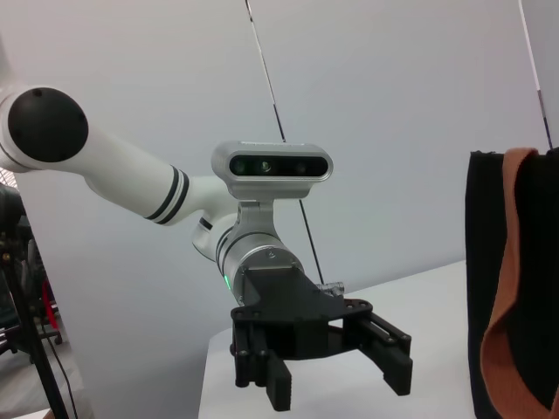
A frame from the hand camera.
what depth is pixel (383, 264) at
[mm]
858 millimetres
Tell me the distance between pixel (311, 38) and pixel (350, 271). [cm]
36.9 centimetres
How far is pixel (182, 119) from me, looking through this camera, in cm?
80.7 centimetres
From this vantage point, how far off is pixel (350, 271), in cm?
85.5 centimetres
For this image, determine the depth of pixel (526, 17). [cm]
83.1 centimetres
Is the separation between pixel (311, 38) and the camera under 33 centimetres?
no
